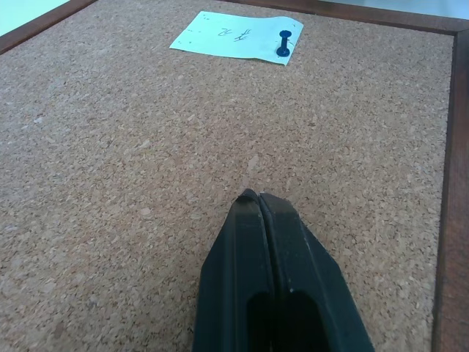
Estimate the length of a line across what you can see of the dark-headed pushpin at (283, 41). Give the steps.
Real span ≈ 1.4 cm
Edges: (282, 56), (284, 30)
Span in pixels = sqrt((284 - 282)^2 + (56 - 30)^2) = 26 px
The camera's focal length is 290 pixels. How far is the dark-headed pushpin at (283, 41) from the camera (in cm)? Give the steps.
Depth = focal length * real span / span in pixels = 290 * 1.4 / 26 = 15.6 cm
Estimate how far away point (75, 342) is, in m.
0.082
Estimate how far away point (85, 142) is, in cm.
13.1
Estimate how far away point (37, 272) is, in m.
0.095
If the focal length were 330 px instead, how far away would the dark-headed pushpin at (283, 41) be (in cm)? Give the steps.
Depth = focal length * real span / span in pixels = 330 * 1.4 / 26 = 17.8 cm
